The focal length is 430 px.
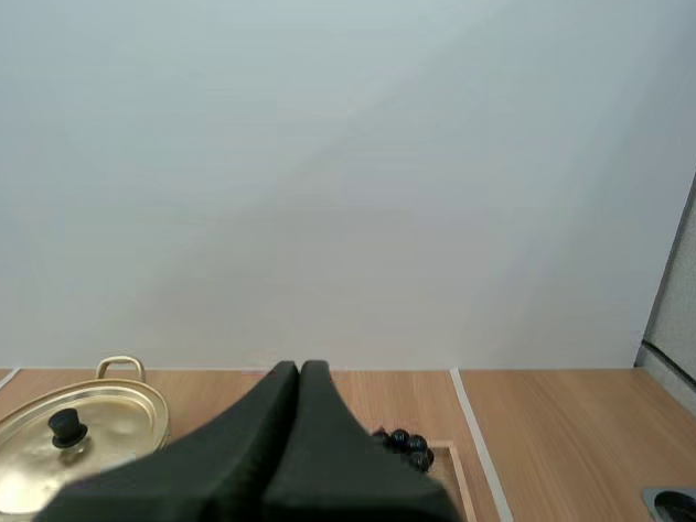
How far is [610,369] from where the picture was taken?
1.943 feet

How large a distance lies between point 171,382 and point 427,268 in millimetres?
373

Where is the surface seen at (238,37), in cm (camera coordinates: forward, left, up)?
(42.8, 10.9, 22.4)

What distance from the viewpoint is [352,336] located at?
575 mm

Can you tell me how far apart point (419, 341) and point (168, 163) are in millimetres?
384

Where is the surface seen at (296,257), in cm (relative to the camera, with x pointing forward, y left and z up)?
(52.8, 6.4, 0.5)

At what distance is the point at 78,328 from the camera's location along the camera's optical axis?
57.2 centimetres

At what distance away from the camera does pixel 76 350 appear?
0.587 meters

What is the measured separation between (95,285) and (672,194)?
717 mm

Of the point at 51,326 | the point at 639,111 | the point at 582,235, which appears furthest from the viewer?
the point at 51,326

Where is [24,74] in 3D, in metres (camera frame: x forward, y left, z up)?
(0.441, 0.334, 0.193)

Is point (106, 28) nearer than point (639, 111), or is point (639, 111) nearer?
point (106, 28)

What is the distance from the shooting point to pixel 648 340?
1.912ft

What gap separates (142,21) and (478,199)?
1.312ft

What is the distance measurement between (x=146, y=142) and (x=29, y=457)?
325 millimetres

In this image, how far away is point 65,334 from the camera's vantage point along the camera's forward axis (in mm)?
576

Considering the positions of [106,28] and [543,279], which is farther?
[543,279]

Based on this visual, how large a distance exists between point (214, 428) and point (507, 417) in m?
0.514

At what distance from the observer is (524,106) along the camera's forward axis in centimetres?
45.7

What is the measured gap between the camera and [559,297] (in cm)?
55.2

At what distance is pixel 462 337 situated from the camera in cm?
57.5

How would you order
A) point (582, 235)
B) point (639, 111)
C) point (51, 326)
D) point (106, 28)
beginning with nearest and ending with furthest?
point (106, 28), point (639, 111), point (582, 235), point (51, 326)
